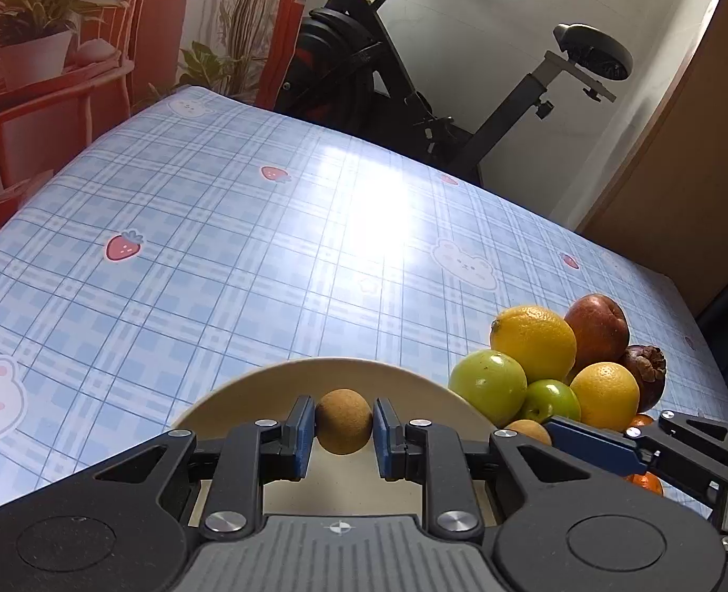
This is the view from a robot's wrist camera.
Input: Any idea how far the cream plate at (255, 382) is from the small brown round fruit at (344, 422)? Measure in inches.
Output: 2.2
Input: Estimate the distance that separates the blue checked cloth at (192, 251) and the spot at pixel (354, 365). Measure in inches.
Output: 5.4
Input: How distant is the spot at pixel (557, 214) from the spot at pixel (474, 169)? Measure in inches.
Output: 12.6
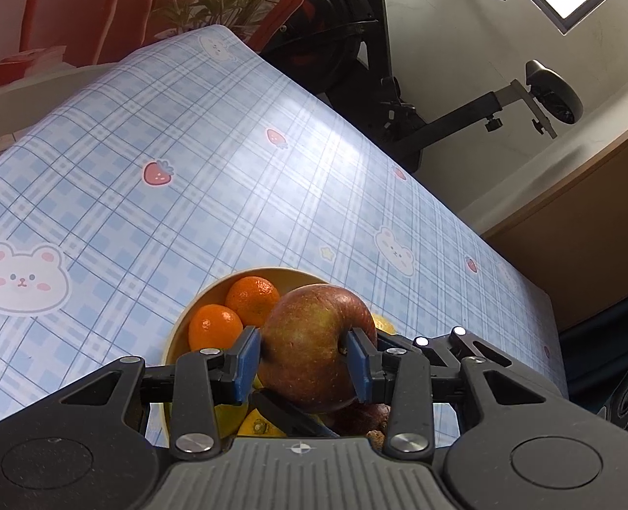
Input: Any idea how far the yellow bowl at (180, 329) is from the red apple at (309, 338)? Measure in inches.
Output: 3.7
Input: Estimate the distance that separates the spot at pixel (597, 353) and the exercise bike at (379, 100). Measure in inches.
Output: 33.3
Input: How distant is the spot at pixel (538, 40) from the blue checked tablecloth at (163, 139)? Measure in inches.
Output: 49.8
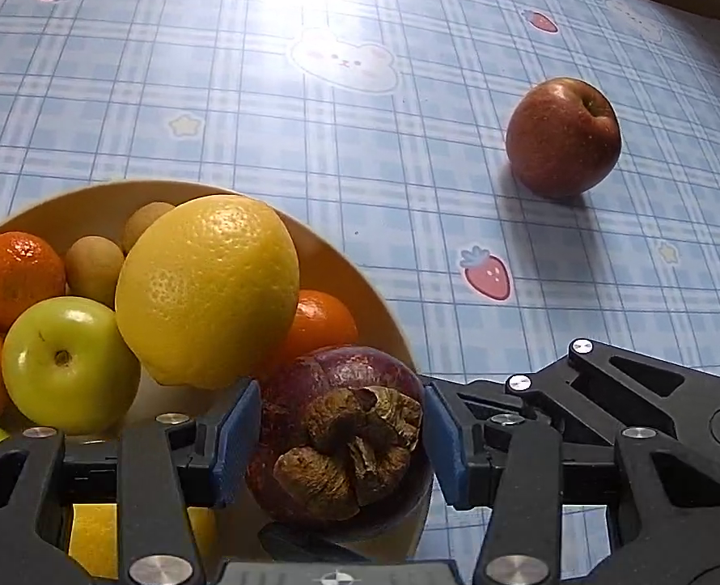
Input: Any idea how far the large lemon at (206, 293) is from the spot at pixel (467, 197)? Measure in inches.
Output: 7.1
Input: Estimate the distance that separates the blue checked tablecloth at (191, 40) and the red apple at (561, 135). Measure in inches.
Output: 8.1
Input: How distant is the spot at pixel (57, 149) from the cream bowl at (327, 265)? Measure in inches.
Output: 5.6
